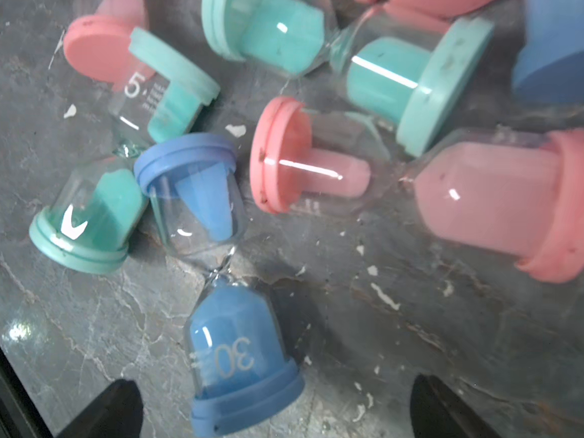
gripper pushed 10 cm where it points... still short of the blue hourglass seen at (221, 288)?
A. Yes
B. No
B. No

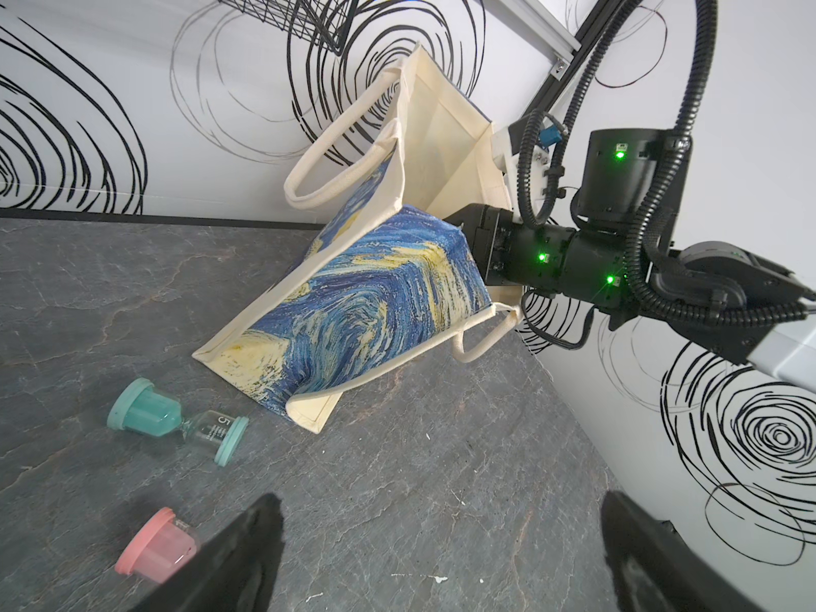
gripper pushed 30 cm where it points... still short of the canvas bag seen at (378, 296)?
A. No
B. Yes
A. No

